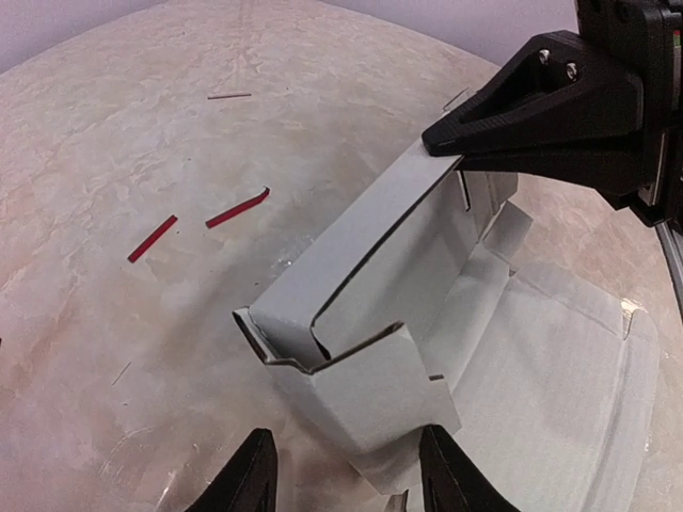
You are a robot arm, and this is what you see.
- Tell me whether the point at <493, 127> is closer to the camera than the point at <269, 54>.
- Yes
- At what distance from the camera does the point at <36, 287> appear (centimeters)? Reply in plain English.
- It's about 14.1cm away.
- Depth estimate for the point at <187, 113>, please. (Unit: centimeters) Reply in plain English.
- 24.7cm from the camera.
- Need depth of the point at <143, 426> from the camera. (Unit: centimeters) Reply in plain English.
- The depth is 12.0cm.
- Quick check: how far is the point at <36, 287> from the point at <187, 113> (centimeters)? Reply in plain English.
- Around 16.4cm, point to point.
- What's the depth of the point at <360, 443> in this frame (centimeters)? Reply in plain English.
- It's roughly 9.1cm from the lens.
- Say the depth of the point at <478, 208>. (Unit: centimeters) Reply in plain English.
- Roughly 18.3cm.
- Estimate, in the real 3D scene, the distance from the point at <478, 208> to the point at <493, 127>. (Unit: centimeters) Reply in plain English.
- They're about 7.4cm apart.
